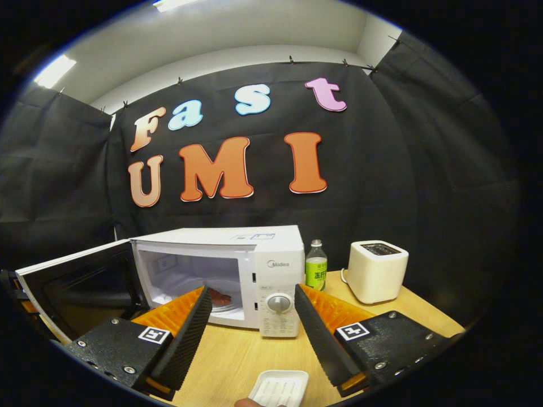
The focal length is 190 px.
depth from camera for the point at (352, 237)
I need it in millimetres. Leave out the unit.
713
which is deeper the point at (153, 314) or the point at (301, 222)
point at (301, 222)
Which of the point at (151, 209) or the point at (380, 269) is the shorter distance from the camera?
point at (380, 269)
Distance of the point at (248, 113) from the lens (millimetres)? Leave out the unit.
769
